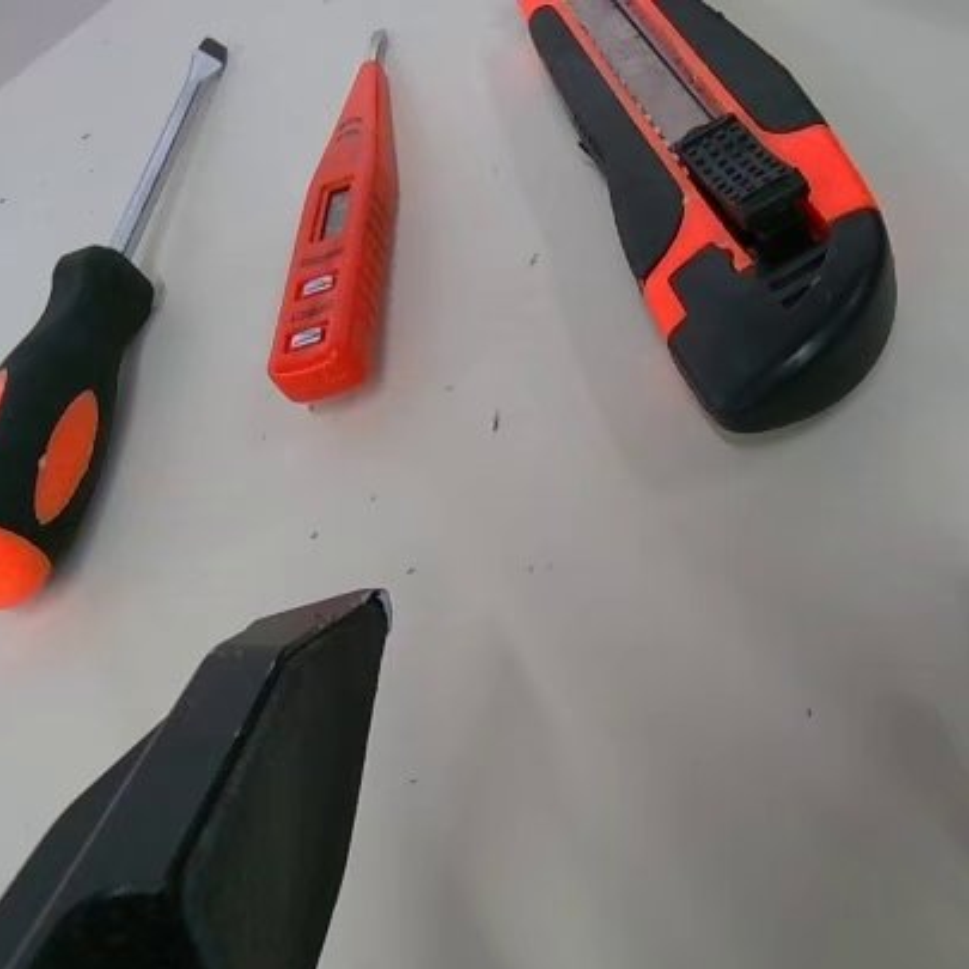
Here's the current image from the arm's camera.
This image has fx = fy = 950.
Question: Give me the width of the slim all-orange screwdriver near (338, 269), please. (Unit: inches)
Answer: 0.7 inches

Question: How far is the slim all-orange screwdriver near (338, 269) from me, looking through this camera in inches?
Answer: 6.7 inches

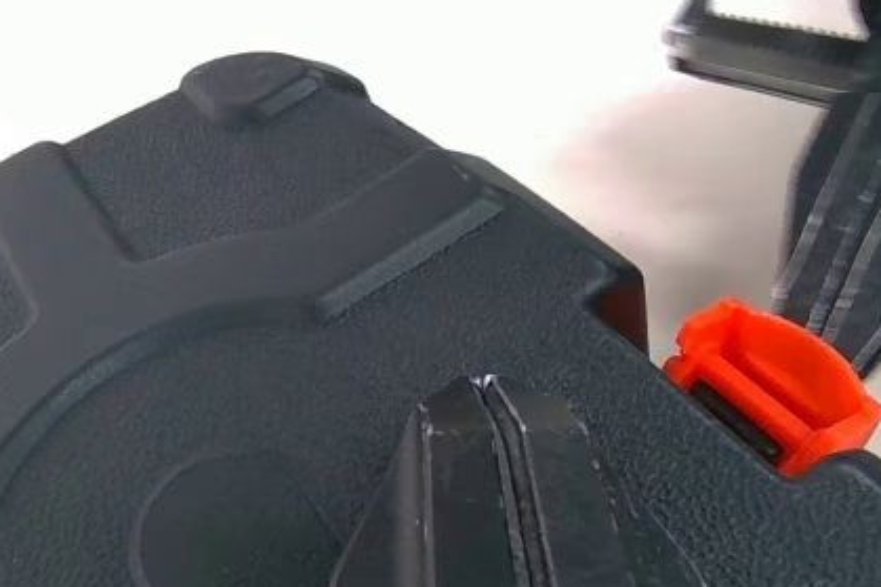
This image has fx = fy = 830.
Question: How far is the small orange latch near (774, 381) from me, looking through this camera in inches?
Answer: 4.1 inches

